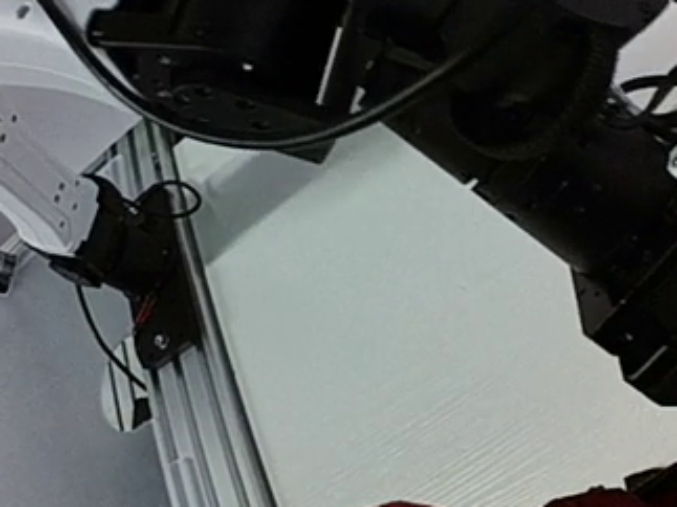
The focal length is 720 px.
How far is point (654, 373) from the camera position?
220 millimetres

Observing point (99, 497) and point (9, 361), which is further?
point (9, 361)

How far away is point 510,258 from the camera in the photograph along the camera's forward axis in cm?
51.8

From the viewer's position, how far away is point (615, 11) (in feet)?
0.521

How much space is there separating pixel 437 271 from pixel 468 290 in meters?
0.033

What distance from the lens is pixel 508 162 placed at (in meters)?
0.231

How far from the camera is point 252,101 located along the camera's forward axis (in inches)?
8.46

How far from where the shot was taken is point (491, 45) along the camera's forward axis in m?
0.180

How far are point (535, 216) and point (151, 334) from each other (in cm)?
50.1

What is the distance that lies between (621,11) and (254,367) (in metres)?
0.500

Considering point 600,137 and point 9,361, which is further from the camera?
point 9,361

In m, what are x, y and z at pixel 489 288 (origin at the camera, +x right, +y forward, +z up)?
(0.110, 0.519, -0.026)

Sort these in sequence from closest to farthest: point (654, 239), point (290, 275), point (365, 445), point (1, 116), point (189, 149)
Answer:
point (654, 239), point (1, 116), point (365, 445), point (290, 275), point (189, 149)

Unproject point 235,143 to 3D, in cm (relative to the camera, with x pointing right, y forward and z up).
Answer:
(-3.5, 24.0, 3.7)

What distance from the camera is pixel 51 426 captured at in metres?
0.724

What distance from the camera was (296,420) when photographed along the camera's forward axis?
0.569 m

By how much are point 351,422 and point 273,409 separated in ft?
0.251

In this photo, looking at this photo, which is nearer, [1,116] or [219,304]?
[1,116]

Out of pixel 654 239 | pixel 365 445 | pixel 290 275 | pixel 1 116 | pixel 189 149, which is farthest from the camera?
pixel 189 149

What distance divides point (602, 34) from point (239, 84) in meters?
0.107

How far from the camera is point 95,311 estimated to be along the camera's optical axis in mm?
750

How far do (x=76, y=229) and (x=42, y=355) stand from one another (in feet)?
0.905

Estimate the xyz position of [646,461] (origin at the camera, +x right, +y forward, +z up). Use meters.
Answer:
(0.189, 0.411, -0.134)
